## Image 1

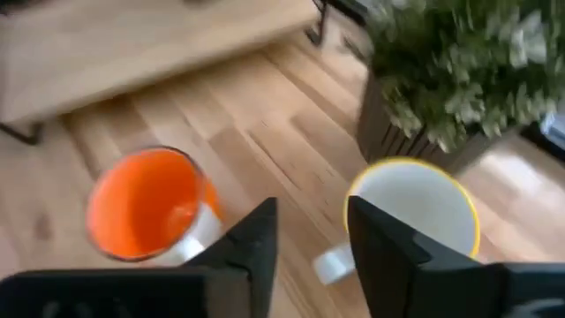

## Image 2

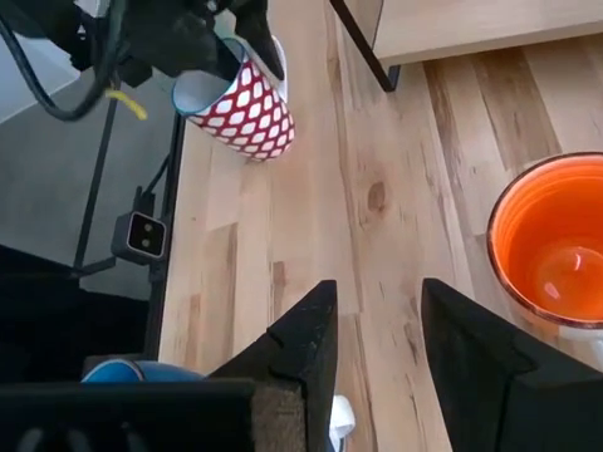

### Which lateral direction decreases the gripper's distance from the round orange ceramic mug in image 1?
left

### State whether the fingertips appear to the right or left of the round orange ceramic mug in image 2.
left

